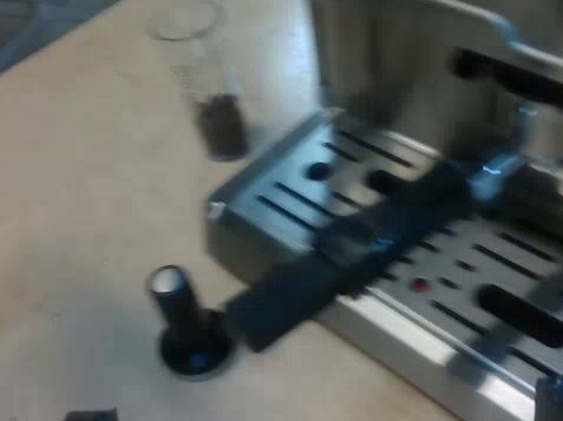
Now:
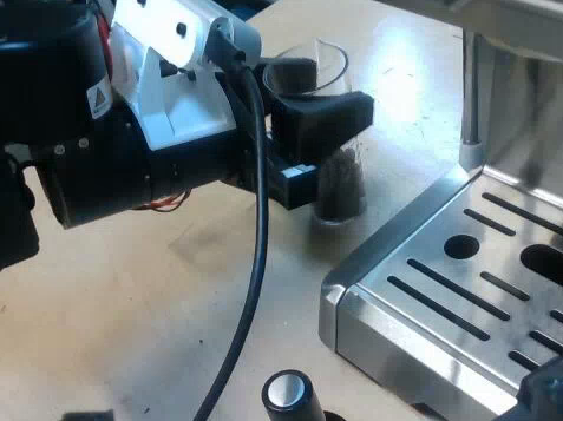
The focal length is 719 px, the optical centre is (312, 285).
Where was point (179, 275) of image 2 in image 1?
[86, 204]
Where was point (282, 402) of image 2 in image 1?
[162, 289]
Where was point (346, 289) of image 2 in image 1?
[224, 207]
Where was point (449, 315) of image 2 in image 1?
[304, 225]
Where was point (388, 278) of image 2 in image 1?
[258, 197]
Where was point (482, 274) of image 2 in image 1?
[333, 193]
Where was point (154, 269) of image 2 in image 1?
[62, 199]
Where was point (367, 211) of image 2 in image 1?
[252, 150]
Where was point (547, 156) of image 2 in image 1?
[386, 98]
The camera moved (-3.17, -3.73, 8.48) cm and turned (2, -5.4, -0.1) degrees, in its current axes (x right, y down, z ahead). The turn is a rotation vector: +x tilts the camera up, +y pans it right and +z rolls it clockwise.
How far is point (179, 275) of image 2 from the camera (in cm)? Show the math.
In image 1: (86, 204)
Lens distortion: small
Without the rotation = (86, 204) rotated by (-2, 5.4, 0.1) degrees = (159, 231)
Parallax in y = 231 − 275 = -44 px
Pixels from centre = 231 − 285 = -54 px
Depth = (focal length × move down − pixels from centre × move ahead) ÷ parallax = (719 × (-3.73) − (-54) × 8.48) ÷ (-44) = (-2681.87 − (-457.92)) ÷ (-44) = -2223.95 ÷ (-44) = 50.5 cm
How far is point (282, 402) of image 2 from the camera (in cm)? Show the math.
In image 1: (162, 289)
Lens distortion: small
Without the rotation = (162, 289) rotated by (-2, 5.4, 0.1) degrees = (231, 314)
Parallax in y = 314 − 402 = -88 px
Pixels from centre = 314 − 285 = 29 px
Depth = (focal length × move down − pixels from centre × move ahead) ÷ parallax = (719 × (-3.73) − 29 × 8.48) ÷ (-88) = (-2681.87 − 245.92) ÷ (-88) = -2927.79 ÷ (-88) = 33.3 cm
